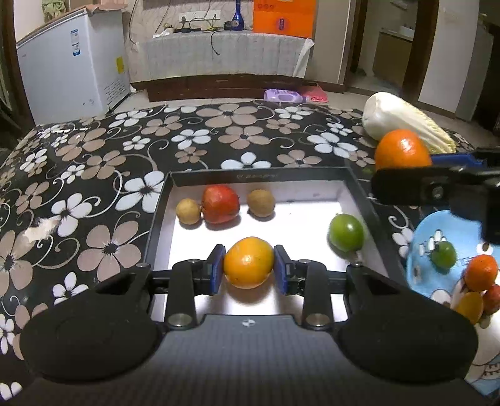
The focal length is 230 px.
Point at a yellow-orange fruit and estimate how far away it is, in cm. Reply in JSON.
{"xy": [248, 265], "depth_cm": 13.0}
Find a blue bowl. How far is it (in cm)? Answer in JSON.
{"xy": [421, 250], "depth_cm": 17.4}
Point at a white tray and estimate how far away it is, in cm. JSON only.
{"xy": [312, 218], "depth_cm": 21.8}
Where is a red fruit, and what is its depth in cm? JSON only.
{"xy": [219, 203], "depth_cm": 19.2}
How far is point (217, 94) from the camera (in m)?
1.57
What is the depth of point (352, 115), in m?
0.42
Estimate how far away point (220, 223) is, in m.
0.21
